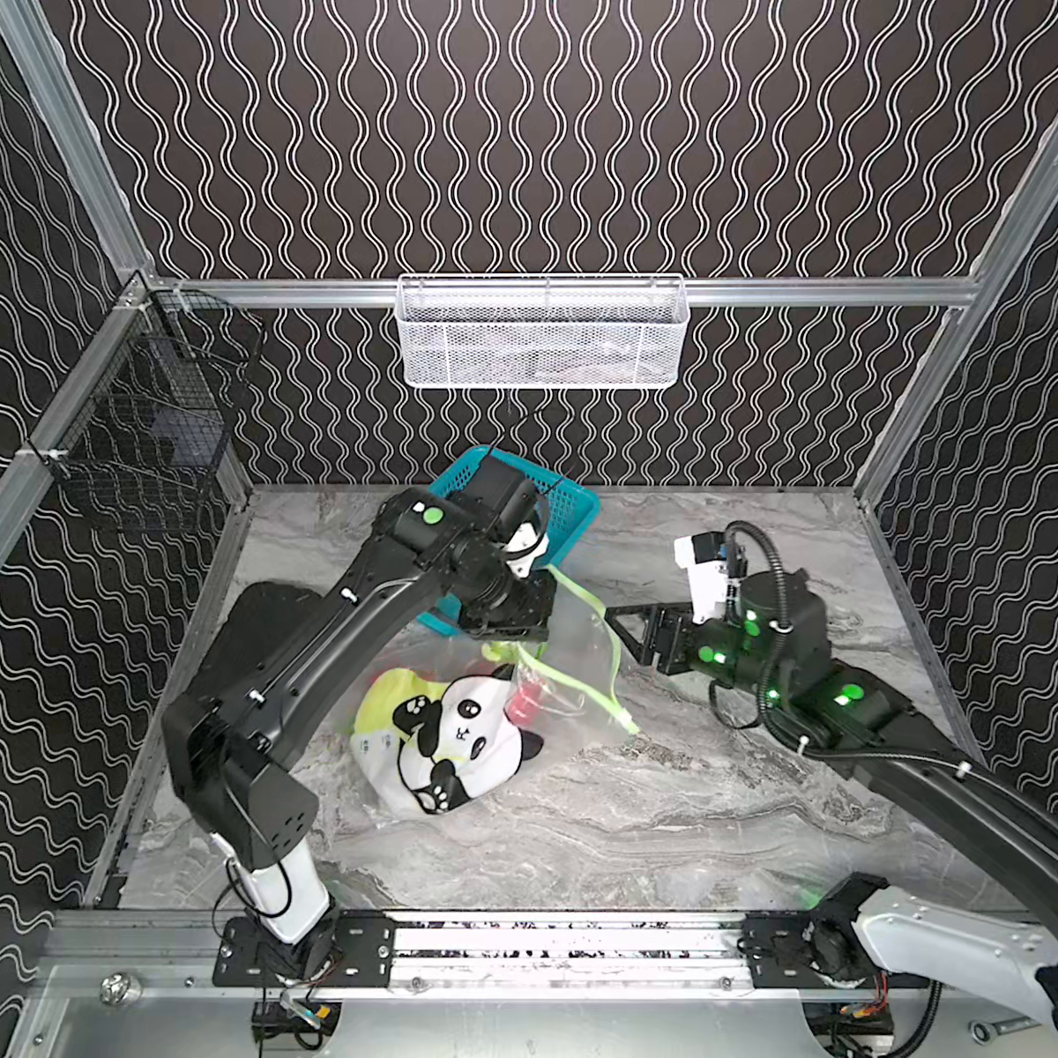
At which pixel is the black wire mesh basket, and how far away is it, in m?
(144, 429), 0.966 m
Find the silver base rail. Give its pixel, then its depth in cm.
(466, 985), 74.8 cm
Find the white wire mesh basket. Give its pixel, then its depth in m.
(478, 331), 1.042 m
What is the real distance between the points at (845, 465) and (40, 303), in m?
1.260
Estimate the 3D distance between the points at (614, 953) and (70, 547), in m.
0.819
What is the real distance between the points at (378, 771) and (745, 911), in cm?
47.6
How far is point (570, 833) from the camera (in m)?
0.848
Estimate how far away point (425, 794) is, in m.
0.785
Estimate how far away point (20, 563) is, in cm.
73.0
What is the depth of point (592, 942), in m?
0.772
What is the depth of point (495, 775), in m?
0.772
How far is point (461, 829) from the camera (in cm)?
85.7
